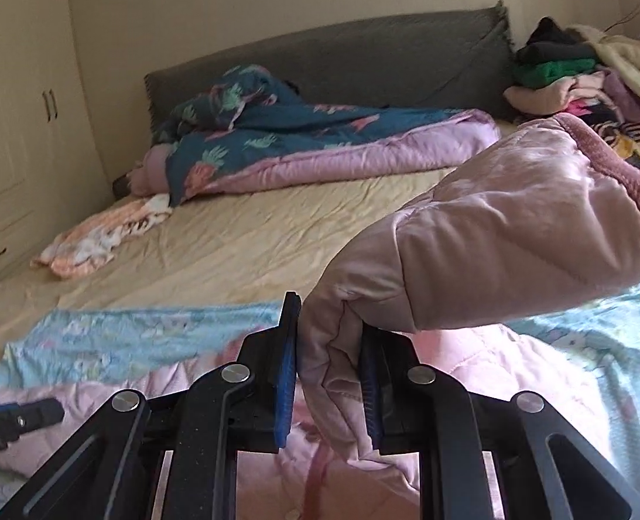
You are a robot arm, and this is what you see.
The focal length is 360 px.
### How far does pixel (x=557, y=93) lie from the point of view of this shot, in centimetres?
108 centimetres, roughly.

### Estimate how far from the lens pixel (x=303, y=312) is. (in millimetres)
I'd say 100 millimetres.

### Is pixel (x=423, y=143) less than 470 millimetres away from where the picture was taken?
No

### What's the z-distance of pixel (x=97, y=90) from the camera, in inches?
It's roughly 81 inches from the lens.

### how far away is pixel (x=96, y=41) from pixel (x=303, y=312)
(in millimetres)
Approximately 2860 millimetres.

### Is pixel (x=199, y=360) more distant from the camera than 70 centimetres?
No

